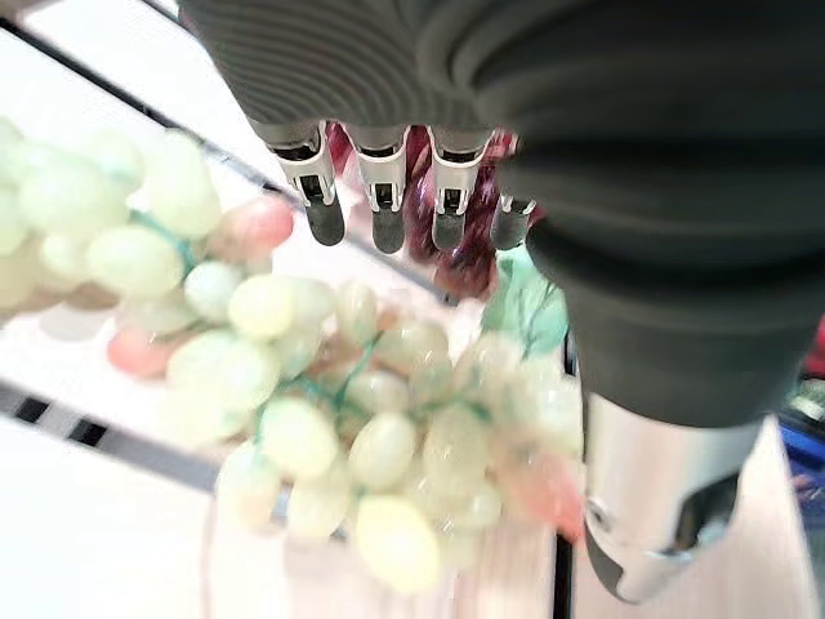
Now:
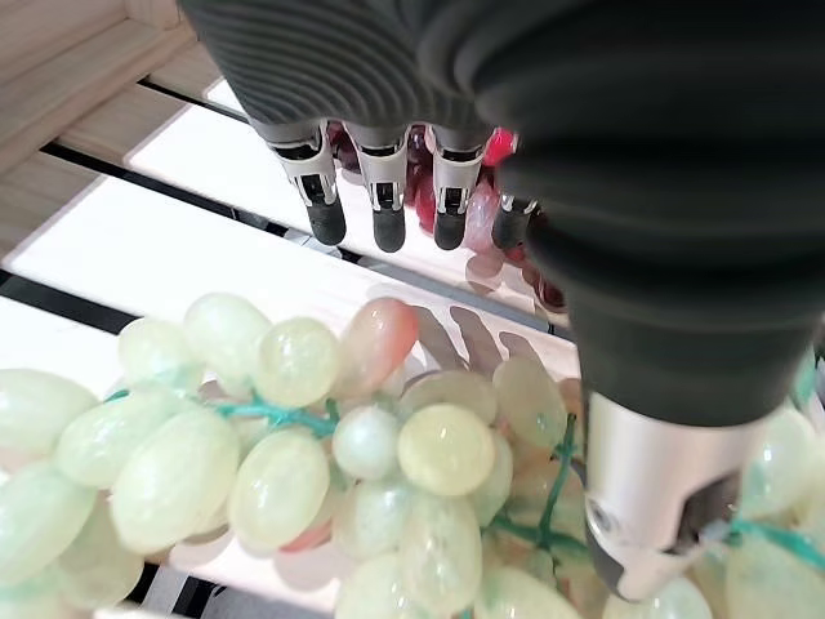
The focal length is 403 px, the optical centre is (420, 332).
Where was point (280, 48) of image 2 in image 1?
on the gripper
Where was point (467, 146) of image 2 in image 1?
on the gripper
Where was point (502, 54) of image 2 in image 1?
on the gripper
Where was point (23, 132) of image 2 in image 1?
out of view
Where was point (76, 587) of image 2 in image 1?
out of view
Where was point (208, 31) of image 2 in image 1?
on the gripper
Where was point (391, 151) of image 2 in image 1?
on the gripper
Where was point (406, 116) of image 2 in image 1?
on the gripper
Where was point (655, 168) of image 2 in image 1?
on the gripper
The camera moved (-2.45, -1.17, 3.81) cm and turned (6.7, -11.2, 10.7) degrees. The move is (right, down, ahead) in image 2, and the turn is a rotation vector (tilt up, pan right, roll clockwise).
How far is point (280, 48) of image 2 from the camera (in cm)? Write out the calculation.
Match in image 1: it moves with the camera, so can't triangulate
Depth by eye ≈ 6.3 cm
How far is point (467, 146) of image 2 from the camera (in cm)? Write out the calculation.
Match in image 1: it moves with the camera, so can't triangulate
Depth by eye ≈ 13.3 cm
